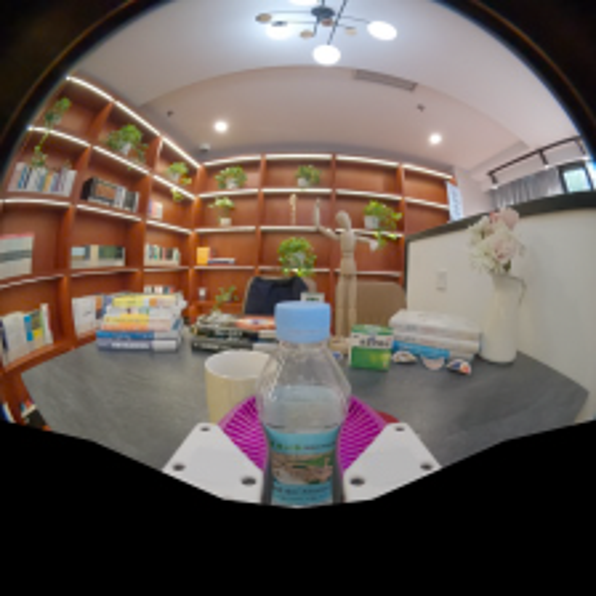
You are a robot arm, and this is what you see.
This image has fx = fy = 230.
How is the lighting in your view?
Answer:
The room is well lit, with ceiling lights and glowing strips along the shelves.
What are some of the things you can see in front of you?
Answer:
Bottle, mug, books, shelves, potted plants, vase of flowers, wooden figure
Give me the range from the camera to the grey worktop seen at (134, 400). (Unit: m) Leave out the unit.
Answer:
0.25
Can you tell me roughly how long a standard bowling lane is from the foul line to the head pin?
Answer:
It is 60 feet, or about 18.3 metres, from the foul line to the head pin.
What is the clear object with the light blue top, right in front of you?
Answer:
Bottle
